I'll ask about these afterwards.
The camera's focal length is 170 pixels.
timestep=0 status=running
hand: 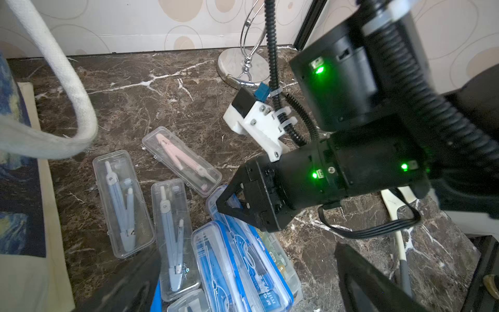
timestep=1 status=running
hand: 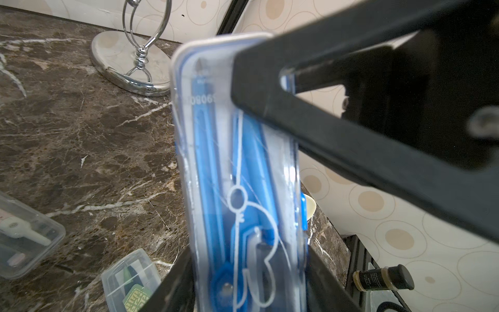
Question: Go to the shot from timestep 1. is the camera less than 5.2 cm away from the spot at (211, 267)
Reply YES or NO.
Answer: NO

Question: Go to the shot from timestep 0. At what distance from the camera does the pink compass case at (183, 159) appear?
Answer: Looks like 28.7 cm.

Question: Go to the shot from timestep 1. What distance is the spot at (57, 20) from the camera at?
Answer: The depth is 29.9 cm.

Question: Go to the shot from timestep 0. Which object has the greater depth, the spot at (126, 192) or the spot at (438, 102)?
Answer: The spot at (126, 192), I'd say.

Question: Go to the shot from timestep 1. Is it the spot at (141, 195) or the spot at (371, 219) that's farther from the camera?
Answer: That would be the spot at (371, 219).

